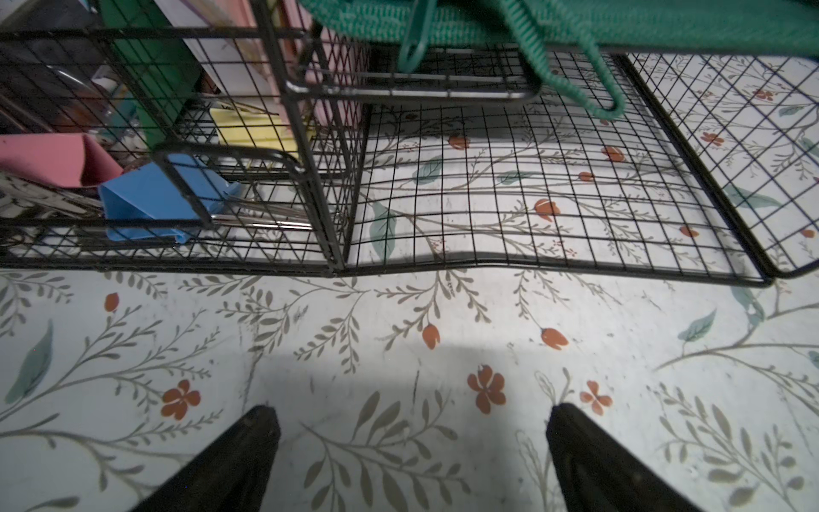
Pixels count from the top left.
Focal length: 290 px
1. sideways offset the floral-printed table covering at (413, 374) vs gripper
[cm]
0.2cm to the right
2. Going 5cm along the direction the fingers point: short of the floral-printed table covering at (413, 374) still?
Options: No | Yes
No
